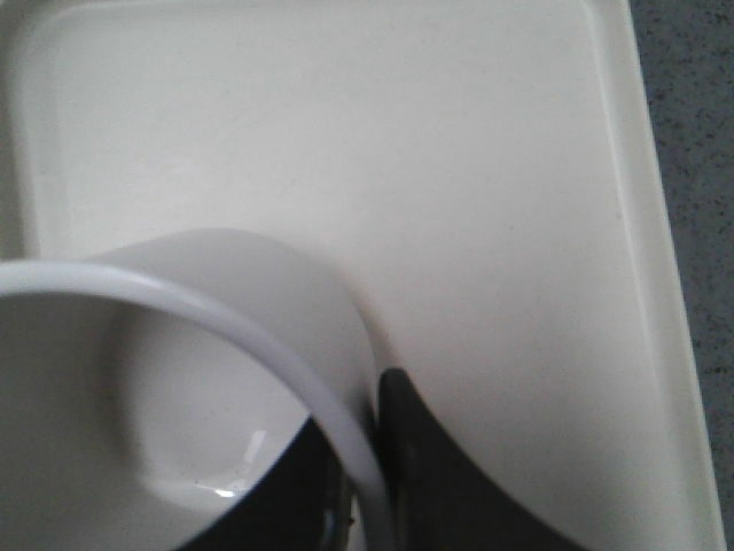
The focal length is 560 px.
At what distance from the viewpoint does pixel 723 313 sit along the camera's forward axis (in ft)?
0.688

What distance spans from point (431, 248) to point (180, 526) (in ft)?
0.385

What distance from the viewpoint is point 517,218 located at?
0.202m

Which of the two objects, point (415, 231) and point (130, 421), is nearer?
point (130, 421)

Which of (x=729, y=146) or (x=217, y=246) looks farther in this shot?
(x=729, y=146)

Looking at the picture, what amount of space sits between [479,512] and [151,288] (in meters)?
0.054

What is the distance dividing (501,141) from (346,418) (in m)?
0.142

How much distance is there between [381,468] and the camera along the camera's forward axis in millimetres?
93

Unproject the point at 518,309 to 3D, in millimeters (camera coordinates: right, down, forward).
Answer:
(55, 17, 200)

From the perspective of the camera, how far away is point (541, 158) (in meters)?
0.204

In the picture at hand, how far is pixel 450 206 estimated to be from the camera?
20.0 centimetres

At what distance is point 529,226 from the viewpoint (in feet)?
0.664

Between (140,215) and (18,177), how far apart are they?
40 millimetres

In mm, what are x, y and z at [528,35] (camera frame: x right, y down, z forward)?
(60, -83, 207)

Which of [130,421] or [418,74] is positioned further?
[418,74]

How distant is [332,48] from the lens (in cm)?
20.0

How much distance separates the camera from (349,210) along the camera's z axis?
0.646 ft

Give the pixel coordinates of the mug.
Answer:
(231, 277)

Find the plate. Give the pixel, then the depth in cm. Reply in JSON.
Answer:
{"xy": [460, 148], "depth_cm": 20.2}
